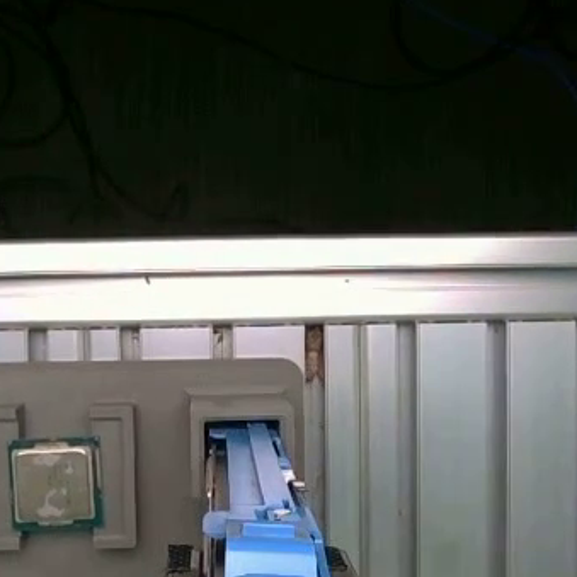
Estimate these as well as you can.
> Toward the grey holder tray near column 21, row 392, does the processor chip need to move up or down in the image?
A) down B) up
B) up
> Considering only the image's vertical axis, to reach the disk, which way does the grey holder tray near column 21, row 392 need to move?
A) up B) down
B) down
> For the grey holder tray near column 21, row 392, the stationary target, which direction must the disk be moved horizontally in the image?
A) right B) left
B) left
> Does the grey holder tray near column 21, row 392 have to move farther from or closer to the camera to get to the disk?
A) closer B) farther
A) closer
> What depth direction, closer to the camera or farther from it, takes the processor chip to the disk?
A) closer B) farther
A) closer
